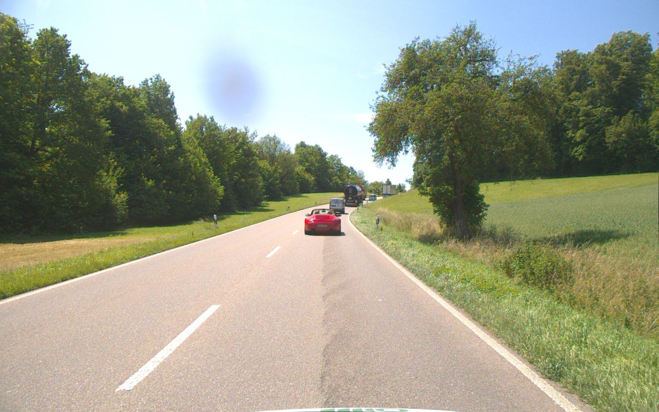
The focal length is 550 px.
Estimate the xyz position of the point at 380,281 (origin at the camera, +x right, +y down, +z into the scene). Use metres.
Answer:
(0.93, 1.51, 11.17)

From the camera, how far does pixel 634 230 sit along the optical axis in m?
26.8

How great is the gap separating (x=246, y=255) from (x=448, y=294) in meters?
8.58

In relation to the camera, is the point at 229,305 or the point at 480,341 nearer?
the point at 480,341

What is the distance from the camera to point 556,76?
28959mm

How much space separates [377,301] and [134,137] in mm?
69640

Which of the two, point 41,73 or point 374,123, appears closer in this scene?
point 374,123

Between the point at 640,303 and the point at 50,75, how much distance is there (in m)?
54.5

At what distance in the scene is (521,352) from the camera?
584 centimetres

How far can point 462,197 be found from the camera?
29028 millimetres

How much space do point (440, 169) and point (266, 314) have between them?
23.0m

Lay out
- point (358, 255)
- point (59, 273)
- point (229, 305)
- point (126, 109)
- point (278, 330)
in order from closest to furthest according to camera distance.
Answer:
1. point (278, 330)
2. point (229, 305)
3. point (59, 273)
4. point (358, 255)
5. point (126, 109)

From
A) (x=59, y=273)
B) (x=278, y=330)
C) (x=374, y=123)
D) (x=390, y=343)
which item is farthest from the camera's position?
(x=374, y=123)

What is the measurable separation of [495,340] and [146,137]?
7429cm

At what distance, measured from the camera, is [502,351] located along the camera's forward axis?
18.9 ft

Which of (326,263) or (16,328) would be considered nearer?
(16,328)

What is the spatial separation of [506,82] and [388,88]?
21.8 feet

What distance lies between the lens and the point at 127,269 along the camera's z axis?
13455 mm

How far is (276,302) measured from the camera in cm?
884

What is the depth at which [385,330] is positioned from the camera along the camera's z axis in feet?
22.1

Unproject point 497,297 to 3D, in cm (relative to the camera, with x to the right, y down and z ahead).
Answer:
(244, 135, 830)

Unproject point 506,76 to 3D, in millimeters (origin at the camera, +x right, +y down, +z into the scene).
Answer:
(8609, -6046, 27885)

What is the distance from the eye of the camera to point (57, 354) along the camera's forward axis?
5.75 metres
